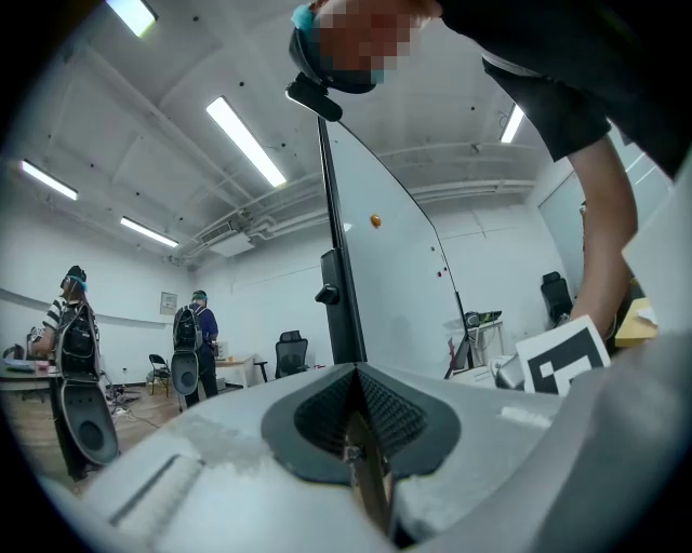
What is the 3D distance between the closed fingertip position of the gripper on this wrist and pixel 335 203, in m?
0.220

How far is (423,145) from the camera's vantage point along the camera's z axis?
6.987ft

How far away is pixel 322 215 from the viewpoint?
2.362 meters

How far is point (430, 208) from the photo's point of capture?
8.173ft

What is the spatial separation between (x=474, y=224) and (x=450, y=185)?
32.74 inches

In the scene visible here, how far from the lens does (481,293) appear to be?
2.027m

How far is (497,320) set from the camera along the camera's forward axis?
146.8 cm

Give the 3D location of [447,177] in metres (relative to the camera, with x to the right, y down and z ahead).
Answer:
(1.681, -1.777, 2.305)

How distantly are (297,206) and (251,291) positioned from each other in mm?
1820

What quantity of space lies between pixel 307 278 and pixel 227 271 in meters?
2.088

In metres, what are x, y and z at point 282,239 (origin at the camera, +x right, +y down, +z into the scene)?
(-1.304, -0.791, 2.981)

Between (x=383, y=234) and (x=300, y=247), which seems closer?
(x=383, y=234)

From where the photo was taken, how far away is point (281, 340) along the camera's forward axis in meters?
2.246

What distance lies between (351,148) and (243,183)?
2688 millimetres

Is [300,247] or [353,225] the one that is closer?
[353,225]

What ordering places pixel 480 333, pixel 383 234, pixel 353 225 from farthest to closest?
1. pixel 480 333
2. pixel 383 234
3. pixel 353 225

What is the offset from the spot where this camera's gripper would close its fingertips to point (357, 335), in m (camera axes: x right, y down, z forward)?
(0.000, 0.007, 0.061)

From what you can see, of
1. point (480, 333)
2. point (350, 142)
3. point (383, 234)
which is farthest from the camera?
point (480, 333)

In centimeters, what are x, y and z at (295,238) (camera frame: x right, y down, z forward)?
(-101.6, -78.5, 291.8)

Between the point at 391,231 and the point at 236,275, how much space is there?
12.002 feet

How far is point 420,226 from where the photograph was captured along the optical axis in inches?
29.56

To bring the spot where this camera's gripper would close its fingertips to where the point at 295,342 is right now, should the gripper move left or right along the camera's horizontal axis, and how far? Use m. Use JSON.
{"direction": "left", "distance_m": 0.782}

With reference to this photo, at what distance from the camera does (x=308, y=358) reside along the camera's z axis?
7.809 ft

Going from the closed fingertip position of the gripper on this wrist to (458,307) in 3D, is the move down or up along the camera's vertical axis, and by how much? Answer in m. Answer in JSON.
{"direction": "down", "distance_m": 0.141}

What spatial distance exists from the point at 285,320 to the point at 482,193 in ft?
12.558

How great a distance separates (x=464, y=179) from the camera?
2232 millimetres

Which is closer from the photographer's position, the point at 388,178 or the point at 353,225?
the point at 353,225
